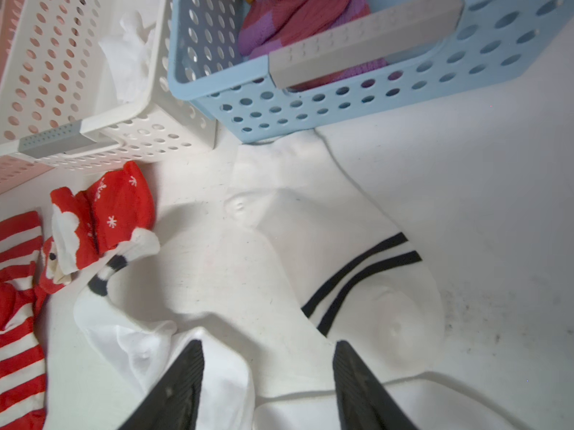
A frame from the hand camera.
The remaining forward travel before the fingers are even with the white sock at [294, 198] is 110 mm.
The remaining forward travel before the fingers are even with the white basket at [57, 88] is 246 mm.
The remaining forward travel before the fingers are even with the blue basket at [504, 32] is 75 mm.
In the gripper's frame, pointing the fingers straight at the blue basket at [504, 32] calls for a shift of 111 mm to the right and 109 mm up.
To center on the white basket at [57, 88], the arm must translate left.
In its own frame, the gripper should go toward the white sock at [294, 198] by 22 mm to the right and 16 mm up.
